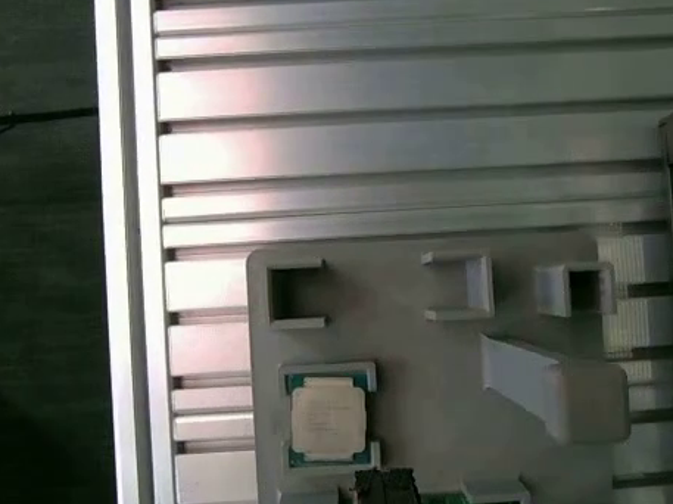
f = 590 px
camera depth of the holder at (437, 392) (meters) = 0.355
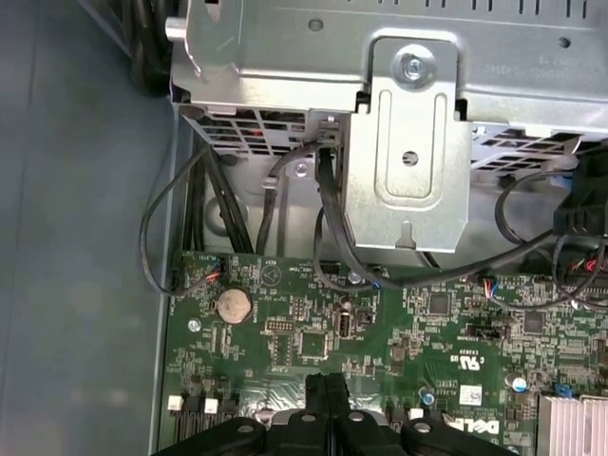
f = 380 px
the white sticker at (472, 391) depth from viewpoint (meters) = 0.224
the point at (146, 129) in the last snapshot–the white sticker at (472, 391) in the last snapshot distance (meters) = 0.234
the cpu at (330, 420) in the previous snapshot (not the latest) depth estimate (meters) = 0.339
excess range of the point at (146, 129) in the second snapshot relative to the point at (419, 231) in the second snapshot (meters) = 0.037
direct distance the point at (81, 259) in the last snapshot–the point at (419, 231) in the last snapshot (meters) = 0.126
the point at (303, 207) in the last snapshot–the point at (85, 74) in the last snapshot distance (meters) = 0.141
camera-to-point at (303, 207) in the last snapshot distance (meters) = 0.243
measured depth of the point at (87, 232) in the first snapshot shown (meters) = 1.211
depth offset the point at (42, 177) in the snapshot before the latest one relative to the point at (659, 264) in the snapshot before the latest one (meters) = 0.853
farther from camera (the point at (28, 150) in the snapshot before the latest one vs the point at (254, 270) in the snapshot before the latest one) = point at (28, 150) in the snapshot before the latest one
